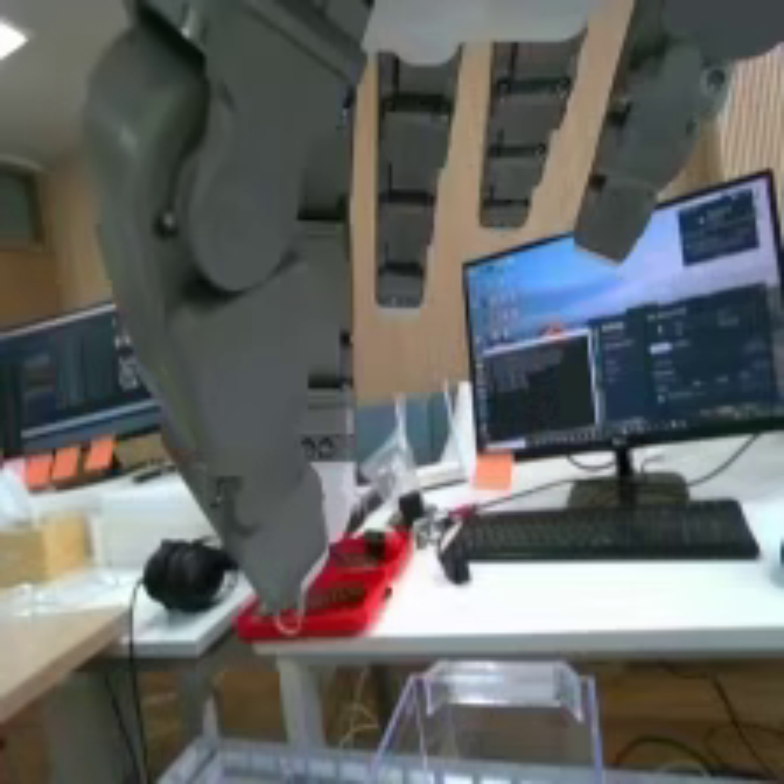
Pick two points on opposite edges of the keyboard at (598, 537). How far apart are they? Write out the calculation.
True span: about 42.9 cm
Edges: (441, 550), (748, 525)
Span in the image = sqrt((748 - 441)^2 + (550 - 525)^2) = 308 px
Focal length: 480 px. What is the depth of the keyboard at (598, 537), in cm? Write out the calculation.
Depth = focal length * true span / span in the image = 480 * 42.9 / 308 = 66.9 cm
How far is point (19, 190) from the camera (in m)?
3.824
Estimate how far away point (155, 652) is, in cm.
74.0
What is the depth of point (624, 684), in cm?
163.7
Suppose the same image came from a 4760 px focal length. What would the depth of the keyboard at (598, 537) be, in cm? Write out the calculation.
Depth = focal length * true span / span in the image = 4760 * 42.9 / 308 = 663.0 cm
